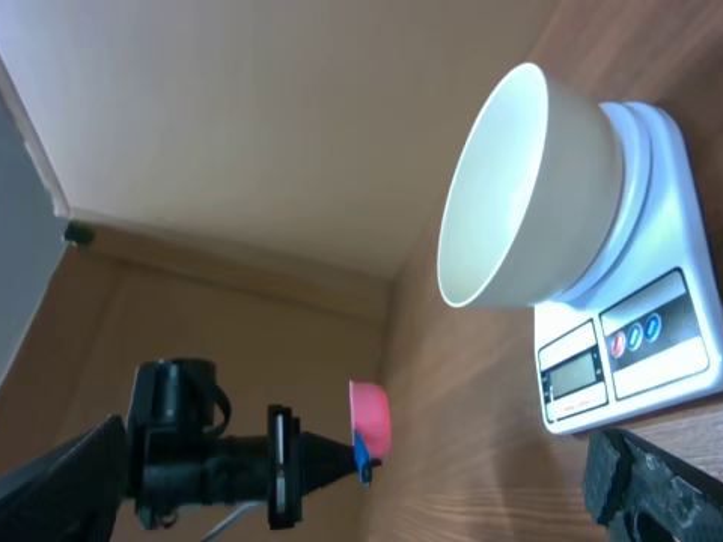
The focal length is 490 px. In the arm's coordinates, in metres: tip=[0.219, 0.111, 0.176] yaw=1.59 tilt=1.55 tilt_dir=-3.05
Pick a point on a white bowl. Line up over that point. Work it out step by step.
White bowl: pixel (538, 179)
Going straight down, the gripper lands: right of the image
Error right in the image ≈ 0.019 m, after correcting for the viewing angle (in raw pixels, the point is left of the landing spot)
Error up in the image ≈ 0.178 m
Image right, in the arm's axes = (cos(yaw), sin(yaw)) = (cos(1.59), sin(1.59)) = (-0.019, 1.000)
Image up, in the arm's axes = (-sin(yaw), cos(yaw)) = (-1.000, -0.019)
Move = error right × image right + error up × image up = 0.019 × (-0.019, 1.000) + 0.178 × (-1.000, -0.019) = (-0.178, 0.016) m
Target = tip + move = (0.219, 0.111) + (-0.178, 0.016) = (0.041, 0.127) m
Length of the move = √((-0.178)² + 0.016²) = 0.179 m
Lined up before the move (within 0.02 m)? 0.179 ≥ 0.02, so no
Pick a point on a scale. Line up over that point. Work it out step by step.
Scale: pixel (637, 353)
Going straight down, the gripper lands: right of the image
Error right in the image ≈ -0.050 m
Error up in the image ≈ 0.148 m
Image right, in the arm's axes = (cos(yaw), sin(yaw)) = (cos(1.59), sin(1.59)) = (-0.019, 1.000)
Image up, in the arm's axes = (-sin(yaw), cos(yaw)) = (-1.000, -0.019)
Move = error right × image right + error up × image up = -0.050 × (-0.019, 1.000) + 0.148 × (-1.000, -0.019) = (-0.147, -0.053) m
Target = tip + move = (0.219, 0.111) + (-0.147, -0.053) = (0.072, 0.058) m
Length of the move = √((-0.147)² + (-0.053)²) = 0.156 m
Lined up before the move (within 0.02 m)? 0.156 ≥ 0.02, so no
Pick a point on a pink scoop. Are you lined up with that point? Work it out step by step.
Pink scoop: pixel (366, 393)
Going straight down, the gripper lands: right of the image
Error right in the image ≈ -0.232 m
Error up in the image ≈ 0.275 m
Image right, in the arm's axes = (cos(yaw), sin(yaw)) = (cos(1.59), sin(1.59)) = (-0.019, 1.000)
Image up, in the arm's axes = (-sin(yaw), cos(yaw)) = (-1.000, -0.019)
Move = error right × image right + error up × image up = -0.232 × (-0.019, 1.000) + 0.275 × (-1.000, -0.019) = (-0.271, -0.237) m
Target = tip + move = (0.219, 0.111) + (-0.271, -0.237) = (-0.052, -0.126) m
Length of the move = √((-0.271)² + (-0.237)²) = 0.360 m
Lined up (within 0.02 m)? 0.360 ≥ 0.02, so no
